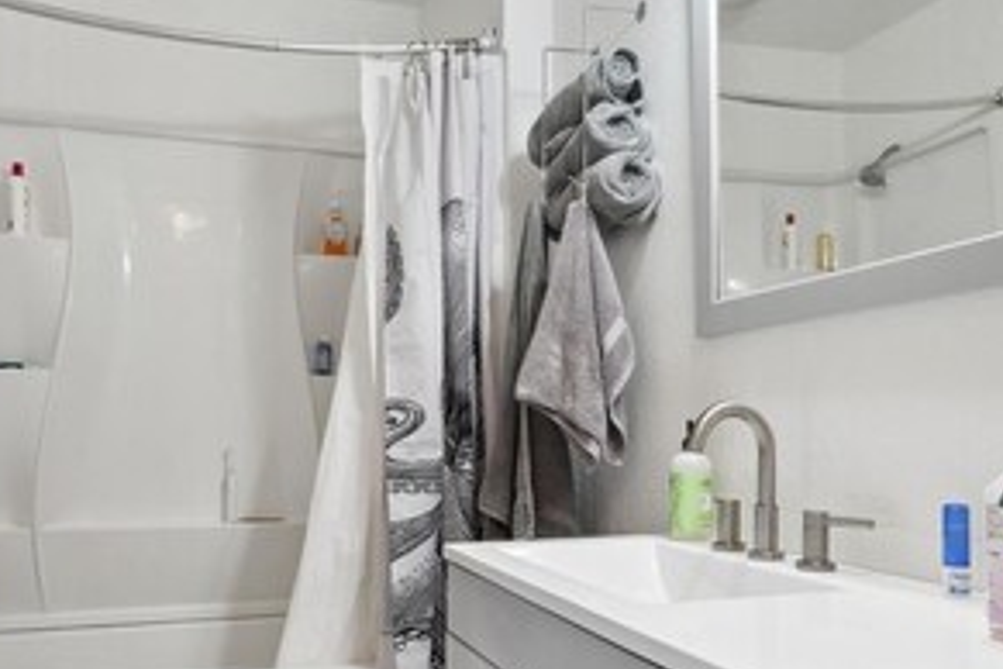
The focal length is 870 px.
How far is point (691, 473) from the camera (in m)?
1.46
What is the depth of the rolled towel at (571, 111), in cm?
174.7
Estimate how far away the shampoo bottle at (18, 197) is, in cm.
267.4
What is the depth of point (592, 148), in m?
1.72
